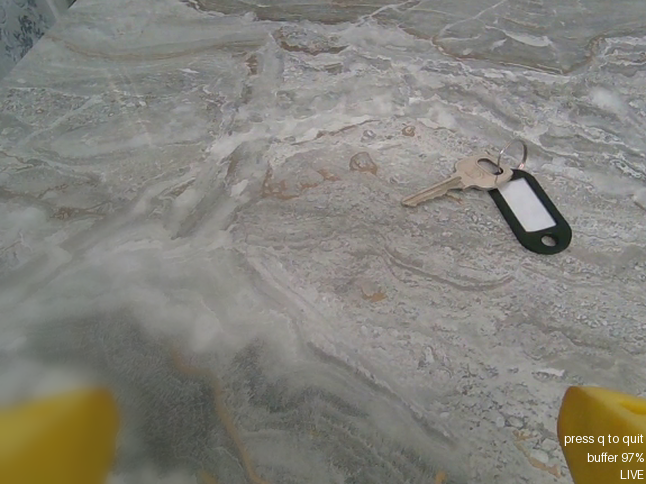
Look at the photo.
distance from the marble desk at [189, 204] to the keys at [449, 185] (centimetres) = 12
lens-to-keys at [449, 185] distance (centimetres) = 20
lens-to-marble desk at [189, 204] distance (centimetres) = 21
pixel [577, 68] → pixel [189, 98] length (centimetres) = 23
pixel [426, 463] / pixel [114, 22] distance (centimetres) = 35
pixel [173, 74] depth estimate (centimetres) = 28
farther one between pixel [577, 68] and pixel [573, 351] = pixel [577, 68]
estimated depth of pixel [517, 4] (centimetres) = 31
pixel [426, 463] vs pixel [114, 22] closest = pixel [426, 463]
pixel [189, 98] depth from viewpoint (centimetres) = 26
